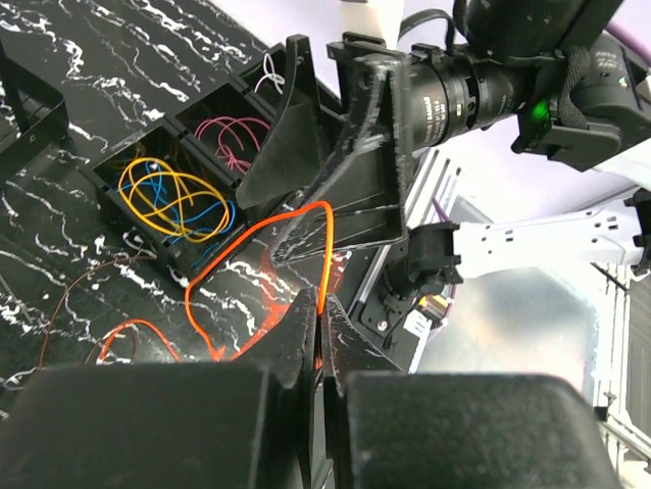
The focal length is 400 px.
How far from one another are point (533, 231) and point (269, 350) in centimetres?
46.5

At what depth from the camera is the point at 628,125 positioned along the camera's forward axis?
25.7 centimetres

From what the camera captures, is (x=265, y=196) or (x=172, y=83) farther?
(x=172, y=83)

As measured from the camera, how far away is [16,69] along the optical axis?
0.46 metres

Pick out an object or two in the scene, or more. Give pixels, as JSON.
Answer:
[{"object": "orange cable", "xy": [240, 242]}]

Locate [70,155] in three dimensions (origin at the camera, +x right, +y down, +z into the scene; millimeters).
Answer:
(-324, -113, 504)

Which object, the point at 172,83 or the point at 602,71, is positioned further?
the point at 172,83

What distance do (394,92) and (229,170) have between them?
34.8 cm

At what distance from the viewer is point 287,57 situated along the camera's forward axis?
26.9 cm

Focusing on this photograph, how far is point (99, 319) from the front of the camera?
1.485 ft

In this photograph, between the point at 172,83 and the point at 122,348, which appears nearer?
the point at 122,348

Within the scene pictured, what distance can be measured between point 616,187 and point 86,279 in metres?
0.85

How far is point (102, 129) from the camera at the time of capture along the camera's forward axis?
534 millimetres

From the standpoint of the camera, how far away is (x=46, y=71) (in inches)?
20.88

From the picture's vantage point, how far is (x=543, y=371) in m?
0.71

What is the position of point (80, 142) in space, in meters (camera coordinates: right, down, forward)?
(-0.319, -0.133, 0.515)

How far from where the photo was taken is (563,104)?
24.8cm

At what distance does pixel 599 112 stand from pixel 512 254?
25.3 centimetres
